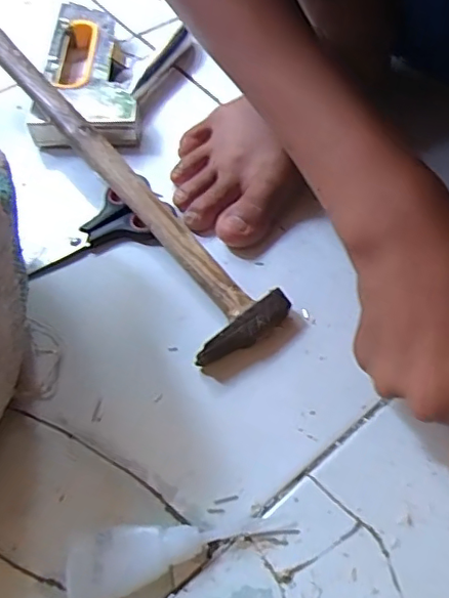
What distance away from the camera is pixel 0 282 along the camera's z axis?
0.944 feet

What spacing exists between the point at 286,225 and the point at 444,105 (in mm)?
183

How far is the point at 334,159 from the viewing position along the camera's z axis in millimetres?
284

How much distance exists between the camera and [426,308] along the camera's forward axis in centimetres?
26.8

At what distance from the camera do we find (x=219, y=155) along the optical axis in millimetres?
418

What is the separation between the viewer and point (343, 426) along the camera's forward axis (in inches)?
12.95

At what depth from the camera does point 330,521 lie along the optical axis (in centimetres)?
30.0

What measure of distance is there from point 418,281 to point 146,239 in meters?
0.202

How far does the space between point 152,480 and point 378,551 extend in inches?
4.80

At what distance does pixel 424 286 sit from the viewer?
0.878 feet

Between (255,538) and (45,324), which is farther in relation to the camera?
(45,324)

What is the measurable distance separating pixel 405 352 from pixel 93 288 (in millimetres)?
206

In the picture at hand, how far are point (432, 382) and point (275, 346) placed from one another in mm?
112

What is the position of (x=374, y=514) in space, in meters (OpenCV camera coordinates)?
(0.079, 0.111, 0.299)

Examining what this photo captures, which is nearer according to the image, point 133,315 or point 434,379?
point 434,379

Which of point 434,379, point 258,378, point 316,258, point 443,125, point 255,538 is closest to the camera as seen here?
point 434,379

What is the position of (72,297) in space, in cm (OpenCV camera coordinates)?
(-9.6, -0.2, 37.7)

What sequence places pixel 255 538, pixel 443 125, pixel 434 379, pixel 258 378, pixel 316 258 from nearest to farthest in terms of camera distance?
pixel 434 379, pixel 255 538, pixel 258 378, pixel 316 258, pixel 443 125

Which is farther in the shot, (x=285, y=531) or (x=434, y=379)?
(x=285, y=531)

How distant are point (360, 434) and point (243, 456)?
6.7cm

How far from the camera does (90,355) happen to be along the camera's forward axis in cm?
35.8

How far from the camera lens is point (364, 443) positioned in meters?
0.322

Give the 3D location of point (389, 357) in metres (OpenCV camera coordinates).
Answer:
(0.082, 0.029, 0.282)
